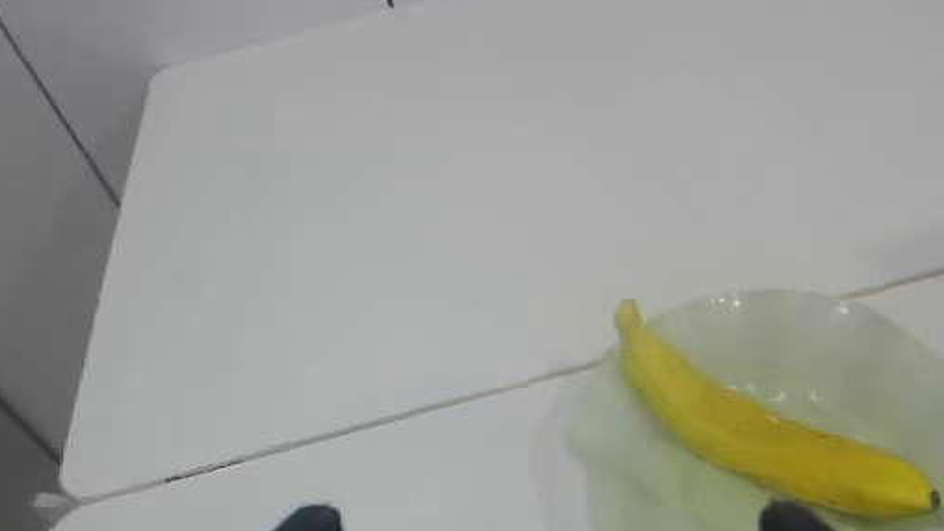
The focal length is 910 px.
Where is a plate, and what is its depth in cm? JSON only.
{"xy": [822, 359], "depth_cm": 56.1}
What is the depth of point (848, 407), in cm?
55.2
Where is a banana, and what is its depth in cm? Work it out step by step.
Pixel: (801, 461)
Edge pixels: (621, 351), (903, 517)
Size in the image = √((903 - 621)² + (517 - 351)²) = 327 px
Real size ≈ 17.6 cm
Depth = focal length × real size / size in the image = 910 × 17.6 / 327 = 49.0 cm
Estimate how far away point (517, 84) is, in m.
0.900
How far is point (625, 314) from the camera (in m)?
0.525
